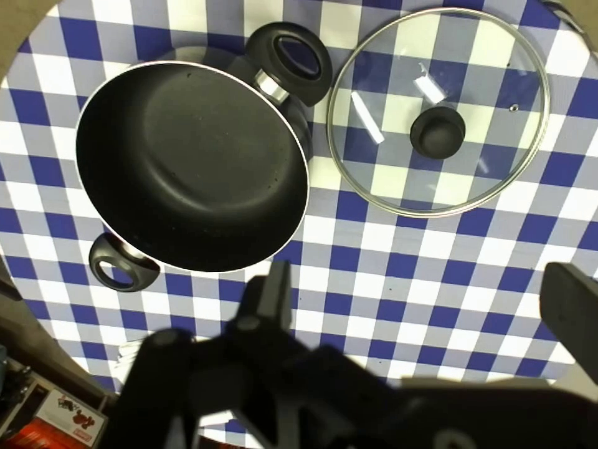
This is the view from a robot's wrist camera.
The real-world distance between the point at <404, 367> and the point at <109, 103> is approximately 58.2 centimetres.
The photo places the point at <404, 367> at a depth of 75.1 centimetres.
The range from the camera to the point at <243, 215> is 61.1 centimetres.
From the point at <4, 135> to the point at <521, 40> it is 62.1 centimetres.
